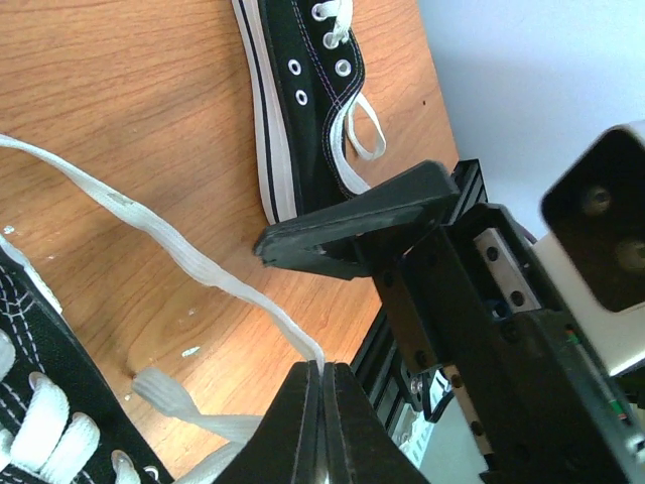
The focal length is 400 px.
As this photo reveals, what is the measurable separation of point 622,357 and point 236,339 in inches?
6.87

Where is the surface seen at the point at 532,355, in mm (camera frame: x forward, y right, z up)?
(130, 71, -37)

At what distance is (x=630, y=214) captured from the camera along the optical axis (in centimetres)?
10.5

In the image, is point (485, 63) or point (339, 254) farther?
point (485, 63)

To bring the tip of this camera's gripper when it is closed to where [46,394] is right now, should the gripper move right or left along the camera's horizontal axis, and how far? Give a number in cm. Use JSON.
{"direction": "left", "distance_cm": 7.3}

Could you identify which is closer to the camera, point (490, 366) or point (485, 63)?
point (490, 366)

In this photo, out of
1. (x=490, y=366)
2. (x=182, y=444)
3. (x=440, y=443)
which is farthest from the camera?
(x=440, y=443)

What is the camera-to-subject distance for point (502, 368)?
142 millimetres

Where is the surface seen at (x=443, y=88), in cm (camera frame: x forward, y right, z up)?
(58.5, 18.7, 23.2)

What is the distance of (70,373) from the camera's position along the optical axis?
124 millimetres

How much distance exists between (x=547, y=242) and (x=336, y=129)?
0.480 feet

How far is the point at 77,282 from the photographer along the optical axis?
159mm

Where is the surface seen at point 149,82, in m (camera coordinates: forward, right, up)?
(0.190, -0.082, 0.078)

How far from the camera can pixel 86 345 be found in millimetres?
160

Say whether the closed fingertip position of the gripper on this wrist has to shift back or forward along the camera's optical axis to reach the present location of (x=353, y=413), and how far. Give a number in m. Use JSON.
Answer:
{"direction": "back", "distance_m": 0.026}

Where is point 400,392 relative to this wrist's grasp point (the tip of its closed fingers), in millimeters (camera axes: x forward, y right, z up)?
(275, 77, -106)

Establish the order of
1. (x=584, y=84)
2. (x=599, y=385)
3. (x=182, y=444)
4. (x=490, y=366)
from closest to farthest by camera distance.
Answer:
1. (x=599, y=385)
2. (x=490, y=366)
3. (x=182, y=444)
4. (x=584, y=84)

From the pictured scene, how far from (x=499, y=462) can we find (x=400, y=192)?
10.7cm

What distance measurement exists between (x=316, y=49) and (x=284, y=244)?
0.504 feet

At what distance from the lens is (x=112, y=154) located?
17.3cm

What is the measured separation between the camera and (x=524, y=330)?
0.132 metres

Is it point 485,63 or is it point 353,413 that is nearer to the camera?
point 353,413

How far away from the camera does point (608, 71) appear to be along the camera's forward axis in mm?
485

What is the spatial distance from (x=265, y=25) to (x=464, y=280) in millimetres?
175

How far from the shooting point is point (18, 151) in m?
0.146

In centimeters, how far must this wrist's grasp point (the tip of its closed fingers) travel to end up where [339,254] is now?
8.1
